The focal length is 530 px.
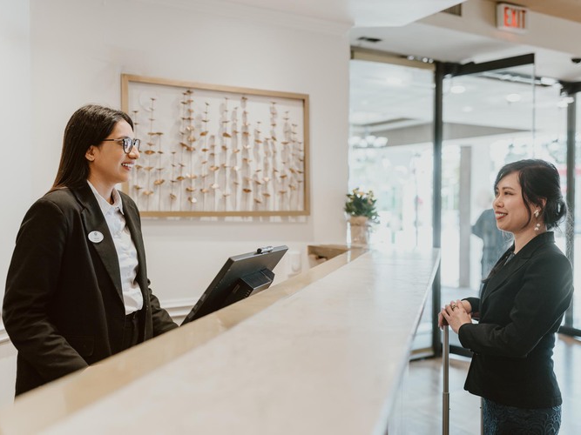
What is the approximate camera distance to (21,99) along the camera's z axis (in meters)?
2.72

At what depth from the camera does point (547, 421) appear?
5.29 feet

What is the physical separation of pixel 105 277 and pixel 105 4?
202 centimetres

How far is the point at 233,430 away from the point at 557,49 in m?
5.16

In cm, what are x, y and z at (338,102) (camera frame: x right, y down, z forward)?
(35, -84, 384)

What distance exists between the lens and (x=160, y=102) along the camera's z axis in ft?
10.5

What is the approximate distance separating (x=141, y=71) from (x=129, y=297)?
1828 millimetres

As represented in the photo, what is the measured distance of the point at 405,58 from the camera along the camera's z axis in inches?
192

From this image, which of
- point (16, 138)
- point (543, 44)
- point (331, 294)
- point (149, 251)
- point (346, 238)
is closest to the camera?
point (331, 294)

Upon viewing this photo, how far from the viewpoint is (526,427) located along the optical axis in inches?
63.8

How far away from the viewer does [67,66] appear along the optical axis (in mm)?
2919

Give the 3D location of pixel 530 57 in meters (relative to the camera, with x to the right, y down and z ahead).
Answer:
(2.14, -1.43, 4.65)

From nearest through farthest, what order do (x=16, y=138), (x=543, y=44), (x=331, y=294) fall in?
(x=331, y=294) < (x=16, y=138) < (x=543, y=44)

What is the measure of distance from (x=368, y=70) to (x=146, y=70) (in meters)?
2.31

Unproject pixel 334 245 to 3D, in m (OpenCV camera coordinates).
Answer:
(0.30, 0.20, 3.65)

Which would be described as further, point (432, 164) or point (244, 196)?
point (432, 164)

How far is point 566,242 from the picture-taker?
577 centimetres

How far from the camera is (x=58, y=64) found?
2894 millimetres

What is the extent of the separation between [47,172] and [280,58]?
1689mm

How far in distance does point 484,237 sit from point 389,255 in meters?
2.39

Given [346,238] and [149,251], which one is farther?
[346,238]

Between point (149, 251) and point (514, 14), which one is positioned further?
point (514, 14)

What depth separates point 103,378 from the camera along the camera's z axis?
821mm
